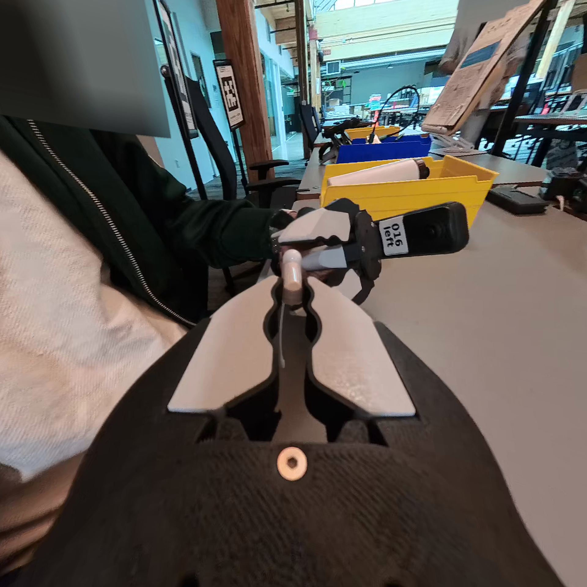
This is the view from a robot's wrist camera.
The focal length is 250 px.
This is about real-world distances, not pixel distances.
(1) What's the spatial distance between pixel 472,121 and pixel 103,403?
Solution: ~332.9cm
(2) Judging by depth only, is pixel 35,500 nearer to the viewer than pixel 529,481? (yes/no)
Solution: No
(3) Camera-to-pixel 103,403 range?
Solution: Depth: 21.8cm.
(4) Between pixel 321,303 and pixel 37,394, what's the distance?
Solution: About 22.7cm, straight-line.
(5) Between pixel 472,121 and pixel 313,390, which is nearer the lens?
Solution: Pixel 313,390 is in front.
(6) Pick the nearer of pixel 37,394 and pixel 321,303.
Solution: Pixel 321,303 is nearer.
